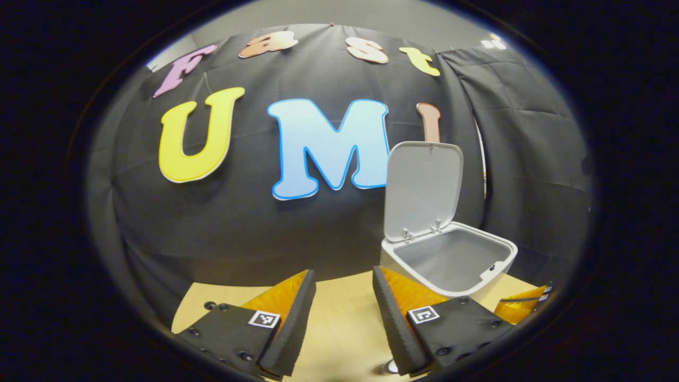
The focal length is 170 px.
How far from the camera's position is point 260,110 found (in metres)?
0.414

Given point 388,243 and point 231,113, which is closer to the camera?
point 388,243

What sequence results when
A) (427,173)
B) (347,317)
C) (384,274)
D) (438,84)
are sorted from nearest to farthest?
(384,274), (427,173), (347,317), (438,84)

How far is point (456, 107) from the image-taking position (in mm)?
600

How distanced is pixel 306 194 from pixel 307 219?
0.083m

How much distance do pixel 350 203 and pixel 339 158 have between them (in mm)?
153

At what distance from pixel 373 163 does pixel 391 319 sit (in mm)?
483

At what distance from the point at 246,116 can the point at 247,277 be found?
0.593 meters

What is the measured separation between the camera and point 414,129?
553mm

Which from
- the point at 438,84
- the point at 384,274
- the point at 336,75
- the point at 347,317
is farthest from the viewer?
the point at 438,84

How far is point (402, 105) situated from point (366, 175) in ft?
1.193

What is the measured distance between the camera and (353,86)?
476 millimetres

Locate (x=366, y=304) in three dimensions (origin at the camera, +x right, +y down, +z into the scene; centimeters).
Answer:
(8.3, 37.0, 40.9)

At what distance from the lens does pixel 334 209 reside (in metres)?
0.494

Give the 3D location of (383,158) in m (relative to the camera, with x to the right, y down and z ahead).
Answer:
(0.140, -0.134, 0.508)

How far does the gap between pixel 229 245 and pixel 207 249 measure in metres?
0.104

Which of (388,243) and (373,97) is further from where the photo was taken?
(373,97)

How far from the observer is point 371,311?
37.6 cm

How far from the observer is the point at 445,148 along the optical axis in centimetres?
27.9

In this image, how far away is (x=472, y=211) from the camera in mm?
657

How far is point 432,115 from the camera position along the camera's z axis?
22.65 inches

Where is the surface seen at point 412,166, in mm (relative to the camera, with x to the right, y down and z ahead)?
(129, -59, 273)

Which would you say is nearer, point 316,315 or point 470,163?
point 316,315
